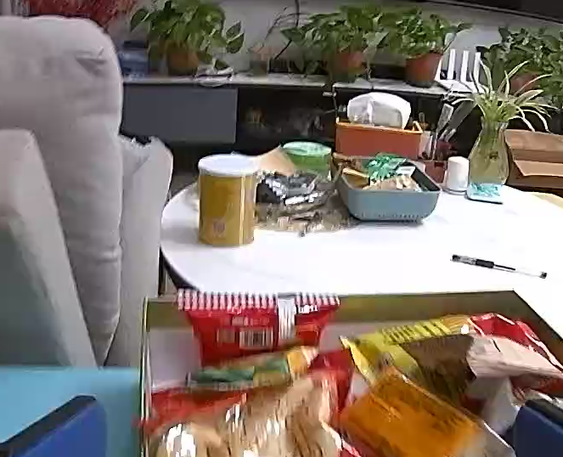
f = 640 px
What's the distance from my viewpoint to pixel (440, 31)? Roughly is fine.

8 feet

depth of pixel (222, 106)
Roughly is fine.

8 feet

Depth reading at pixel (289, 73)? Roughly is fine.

8 feet

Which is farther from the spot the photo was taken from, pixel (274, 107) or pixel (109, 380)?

Pixel (274, 107)

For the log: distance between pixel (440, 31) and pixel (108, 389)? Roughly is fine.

7 feet

